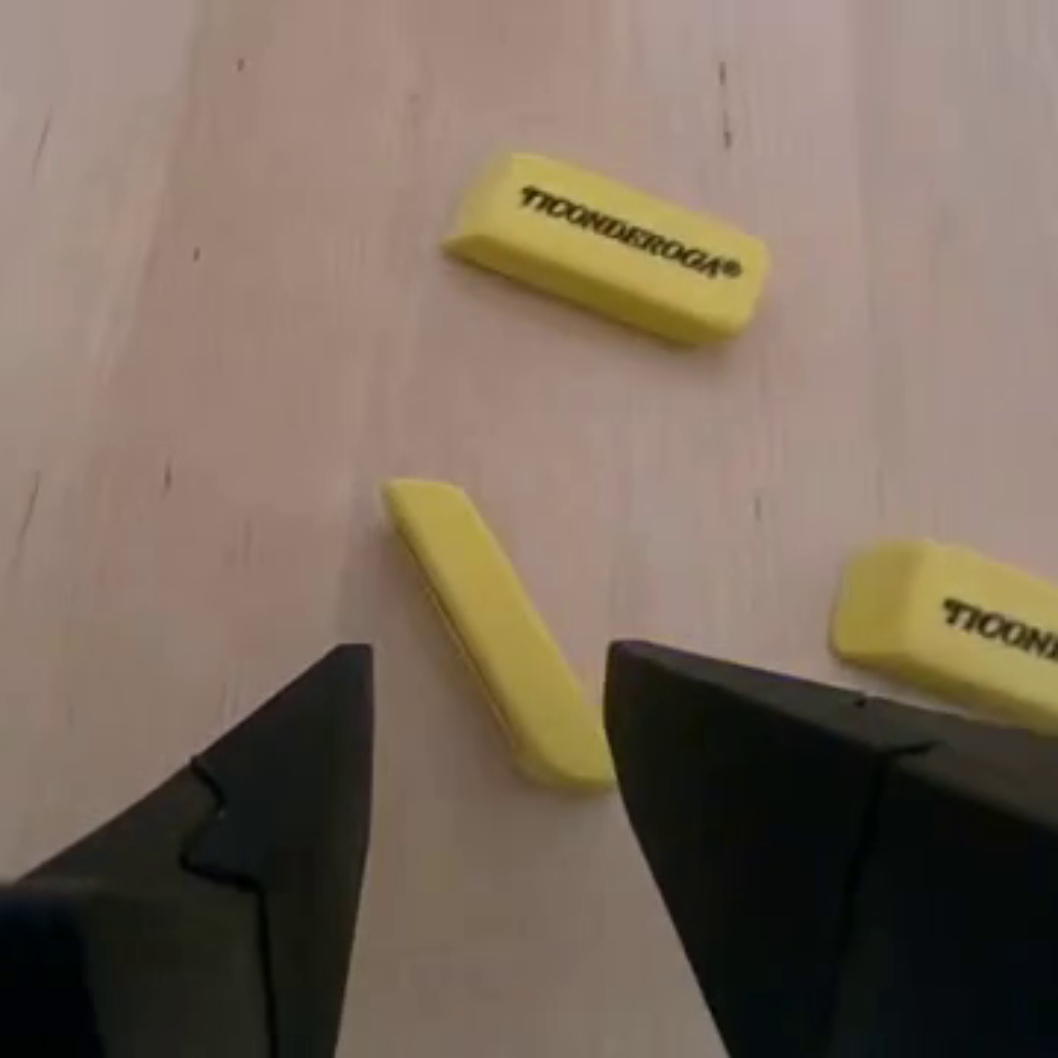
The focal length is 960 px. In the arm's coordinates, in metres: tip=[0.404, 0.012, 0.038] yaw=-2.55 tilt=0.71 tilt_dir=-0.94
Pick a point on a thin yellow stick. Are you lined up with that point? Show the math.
Thin yellow stick: pixel (495, 630)
Spot straight below the gripper: (487, 742)
Gap right in the image ~ 0.001 m
Gap up in the image ~ 0.016 m
Image right, in the arm's axes = (cos(yaw), sin(yaw)) = (cos(-2.55), sin(-2.55)) = (-0.830, -0.558)
Image up, in the arm's axes = (-sin(yaw), cos(yaw)) = (0.558, -0.830)
Move = gap right * image right + gap up * image up = 0.001 * (-0.830, -0.558) + 0.016 * (0.558, -0.830) = (0.008, -0.014) m
New position = tip + move = (0.404, 0.012) + (0.008, -0.014) = (0.412, -0.002) m
Length of the move = sqrt(0.008**2 + (-0.014)**2) = 0.016 m
Lined up (within 0.02 m)? 0.016 < 0.02, so yes
